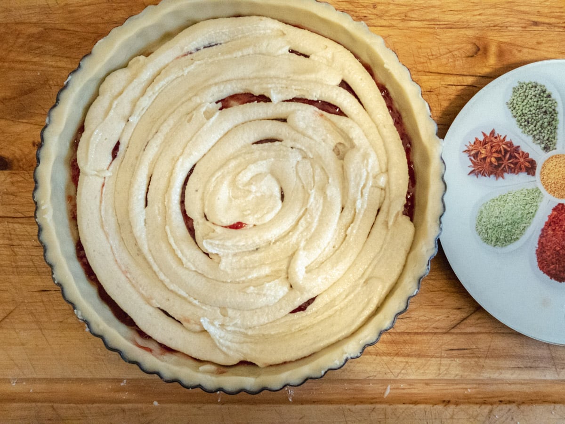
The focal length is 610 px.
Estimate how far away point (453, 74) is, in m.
0.46
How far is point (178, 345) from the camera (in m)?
0.42
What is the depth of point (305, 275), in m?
0.42
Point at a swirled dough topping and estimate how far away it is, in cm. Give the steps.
Location: (243, 191)
Edge pixels: (189, 28), (300, 355)
Span in the image = √((300 - 189)² + (355 - 28)²) = 345 px
Actual span ≈ 24.0 cm
Distance from the camera = focal length × actual span / span in the image = 610 × 24.0 / 345 = 42.4 cm
